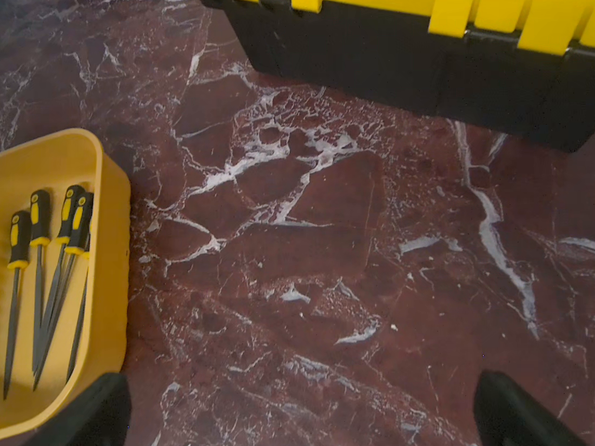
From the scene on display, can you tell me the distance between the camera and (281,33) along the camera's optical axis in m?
0.331

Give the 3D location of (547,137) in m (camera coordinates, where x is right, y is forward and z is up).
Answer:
(0.209, 0.298, 0.068)

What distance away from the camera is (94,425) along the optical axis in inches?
3.38

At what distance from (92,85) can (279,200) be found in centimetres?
32.3

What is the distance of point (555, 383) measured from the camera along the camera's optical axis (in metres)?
0.262

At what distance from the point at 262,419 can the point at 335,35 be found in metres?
0.295

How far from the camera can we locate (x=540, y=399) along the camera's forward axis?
0.855ft

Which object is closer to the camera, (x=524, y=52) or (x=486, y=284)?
(x=524, y=52)

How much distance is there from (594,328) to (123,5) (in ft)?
2.154

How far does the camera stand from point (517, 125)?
30.2 cm

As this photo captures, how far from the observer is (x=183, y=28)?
474mm

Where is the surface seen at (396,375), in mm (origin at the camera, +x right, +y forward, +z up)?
(75, 286, -105)

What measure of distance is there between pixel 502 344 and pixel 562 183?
136 mm

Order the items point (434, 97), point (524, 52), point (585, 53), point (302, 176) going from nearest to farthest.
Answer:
point (585, 53), point (524, 52), point (434, 97), point (302, 176)

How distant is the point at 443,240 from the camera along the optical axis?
0.308 m

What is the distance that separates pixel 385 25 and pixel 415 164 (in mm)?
128

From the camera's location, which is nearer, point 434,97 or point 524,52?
point 524,52

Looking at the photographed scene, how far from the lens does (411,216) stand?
0.321 meters

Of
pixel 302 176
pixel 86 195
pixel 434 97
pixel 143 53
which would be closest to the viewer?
pixel 434 97

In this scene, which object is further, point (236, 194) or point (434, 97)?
point (236, 194)

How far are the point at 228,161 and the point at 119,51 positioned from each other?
26.1 cm

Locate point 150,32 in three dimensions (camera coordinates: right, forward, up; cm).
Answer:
(-20.5, 48.8, 24.9)

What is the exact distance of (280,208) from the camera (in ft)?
1.157
